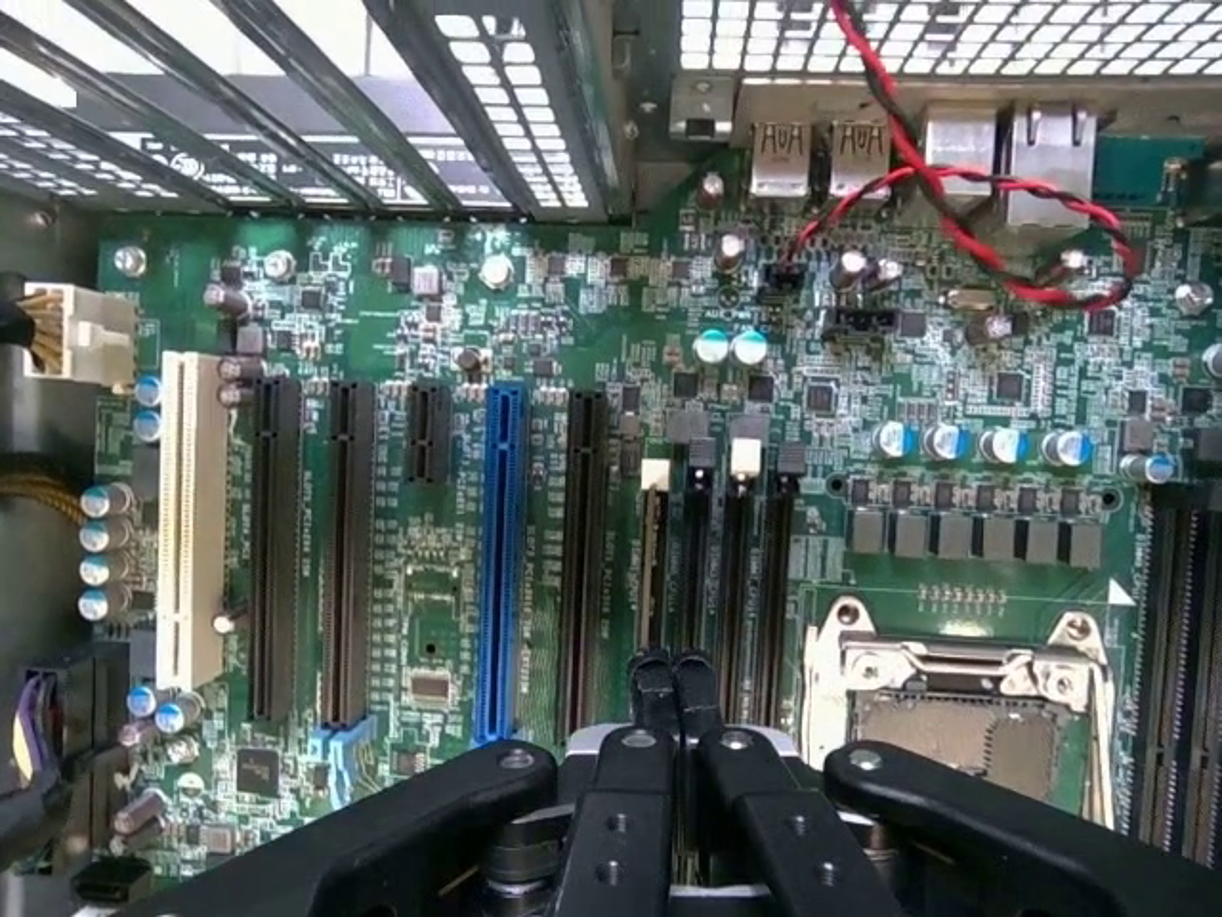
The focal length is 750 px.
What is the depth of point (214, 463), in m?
0.194
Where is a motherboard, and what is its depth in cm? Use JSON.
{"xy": [443, 467], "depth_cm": 19.2}
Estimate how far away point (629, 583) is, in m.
0.194
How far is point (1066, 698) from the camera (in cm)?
18.1
